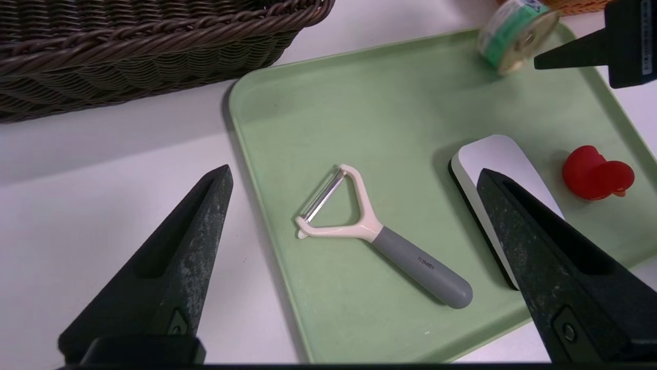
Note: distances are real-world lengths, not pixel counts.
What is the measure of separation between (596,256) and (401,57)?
0.289 metres

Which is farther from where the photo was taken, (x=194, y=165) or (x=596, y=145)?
(x=596, y=145)

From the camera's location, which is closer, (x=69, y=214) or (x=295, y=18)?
(x=295, y=18)

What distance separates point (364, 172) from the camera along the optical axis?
0.282 meters

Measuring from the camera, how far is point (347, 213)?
26.8cm

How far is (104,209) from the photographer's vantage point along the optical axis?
0.242 metres

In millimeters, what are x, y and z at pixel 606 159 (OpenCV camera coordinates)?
(281, -28, 330)

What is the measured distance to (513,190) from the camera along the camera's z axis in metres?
0.104

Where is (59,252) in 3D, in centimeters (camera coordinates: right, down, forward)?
(-18.7, 4.6, 22.9)

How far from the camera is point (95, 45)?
0.174 meters

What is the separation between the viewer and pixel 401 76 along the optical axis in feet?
1.052

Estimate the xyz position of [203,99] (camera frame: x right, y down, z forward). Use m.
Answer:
(-0.107, -0.075, 0.283)

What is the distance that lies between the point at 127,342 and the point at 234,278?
0.188 m

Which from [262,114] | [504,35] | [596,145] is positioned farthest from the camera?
[596,145]

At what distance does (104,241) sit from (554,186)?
38.4 centimetres

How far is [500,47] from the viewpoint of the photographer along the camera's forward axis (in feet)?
1.029

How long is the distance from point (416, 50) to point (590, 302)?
0.312 metres

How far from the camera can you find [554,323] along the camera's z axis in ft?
0.267

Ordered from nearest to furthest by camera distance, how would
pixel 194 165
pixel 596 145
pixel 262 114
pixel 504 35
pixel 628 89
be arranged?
pixel 194 165 → pixel 262 114 → pixel 504 35 → pixel 596 145 → pixel 628 89

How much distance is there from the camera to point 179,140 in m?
0.268

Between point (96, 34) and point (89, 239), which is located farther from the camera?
point (89, 239)

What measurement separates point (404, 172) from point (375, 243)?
0.072 m

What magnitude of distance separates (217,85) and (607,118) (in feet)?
1.308
